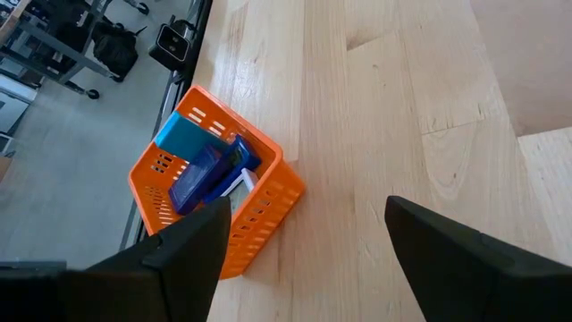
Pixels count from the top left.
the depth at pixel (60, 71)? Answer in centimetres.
About 206.5 centimetres.
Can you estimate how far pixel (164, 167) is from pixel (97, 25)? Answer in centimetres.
Just about 238.5 centimetres.
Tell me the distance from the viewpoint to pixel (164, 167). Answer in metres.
Around 0.277 metres.
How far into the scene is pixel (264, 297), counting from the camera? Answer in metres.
Somewhere near 0.207 metres.
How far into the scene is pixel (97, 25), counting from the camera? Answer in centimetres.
It's roughly 207.4 centimetres from the lens.
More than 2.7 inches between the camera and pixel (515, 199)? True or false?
True
